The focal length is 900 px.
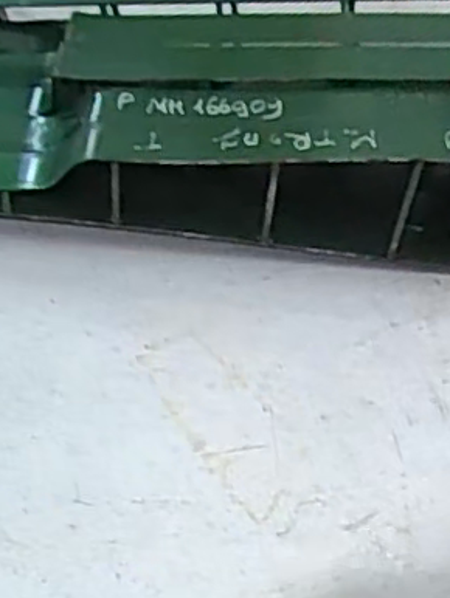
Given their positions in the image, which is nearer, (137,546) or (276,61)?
(137,546)

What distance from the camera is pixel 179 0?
57.1 centimetres

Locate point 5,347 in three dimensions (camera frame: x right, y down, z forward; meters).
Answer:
(-0.121, 0.028, 0.503)

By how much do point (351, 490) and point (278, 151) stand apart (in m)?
0.186

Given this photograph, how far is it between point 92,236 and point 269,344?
5.16 inches

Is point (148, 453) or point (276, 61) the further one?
point (276, 61)

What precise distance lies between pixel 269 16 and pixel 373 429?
0.861 feet

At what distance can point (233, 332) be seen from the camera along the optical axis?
518mm

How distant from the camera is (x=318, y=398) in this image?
0.495 metres

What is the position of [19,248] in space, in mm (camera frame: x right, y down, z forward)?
(-123, -29, 552)

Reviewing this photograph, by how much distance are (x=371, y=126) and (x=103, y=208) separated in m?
0.165

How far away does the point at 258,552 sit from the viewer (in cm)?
43.2

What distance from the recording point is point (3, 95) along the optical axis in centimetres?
58.2

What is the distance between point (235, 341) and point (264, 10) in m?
0.208

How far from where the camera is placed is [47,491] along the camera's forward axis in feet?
1.464

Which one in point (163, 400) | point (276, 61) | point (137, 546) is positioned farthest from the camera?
point (276, 61)

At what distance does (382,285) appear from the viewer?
55.2cm

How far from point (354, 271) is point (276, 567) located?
201 millimetres

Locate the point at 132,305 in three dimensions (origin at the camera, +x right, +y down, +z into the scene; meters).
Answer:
(-0.053, 0.005, 0.526)

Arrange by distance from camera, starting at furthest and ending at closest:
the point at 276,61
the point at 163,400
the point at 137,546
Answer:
1. the point at 276,61
2. the point at 163,400
3. the point at 137,546

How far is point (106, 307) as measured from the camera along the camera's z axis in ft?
1.721

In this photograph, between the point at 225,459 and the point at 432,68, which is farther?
the point at 432,68

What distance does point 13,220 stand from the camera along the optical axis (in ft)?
1.831
